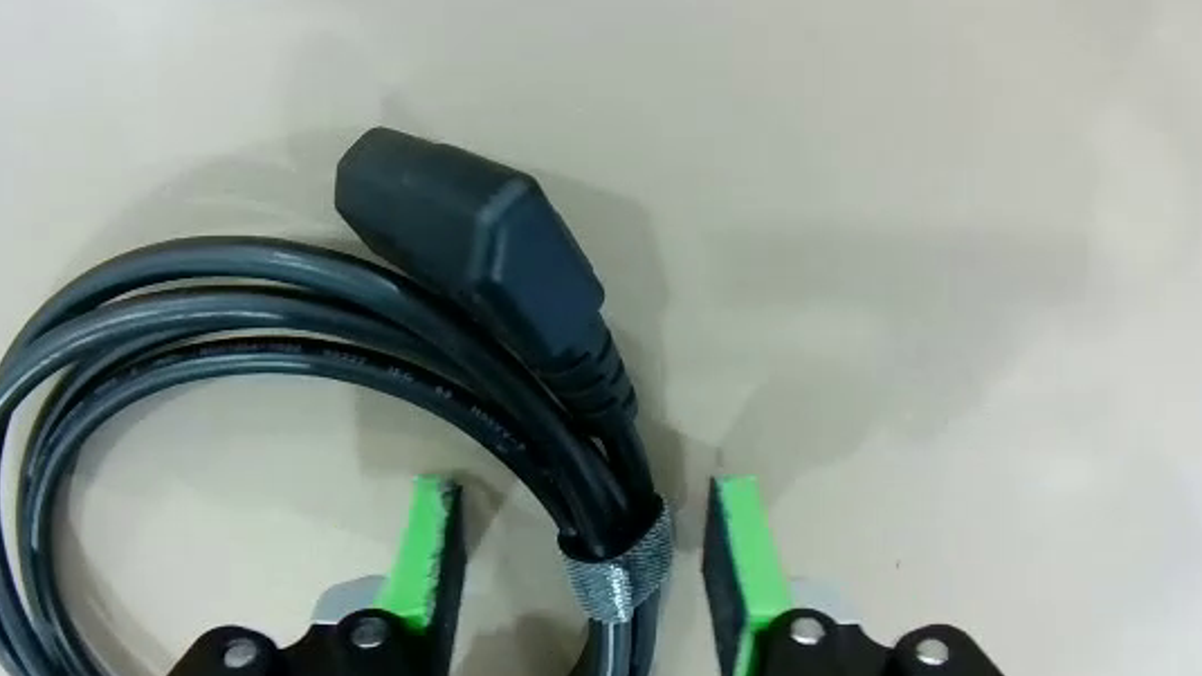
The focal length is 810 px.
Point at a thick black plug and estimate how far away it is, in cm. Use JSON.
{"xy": [459, 221], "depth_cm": 10.2}
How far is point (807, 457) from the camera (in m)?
0.154
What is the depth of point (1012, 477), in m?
0.158
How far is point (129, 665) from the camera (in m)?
0.163
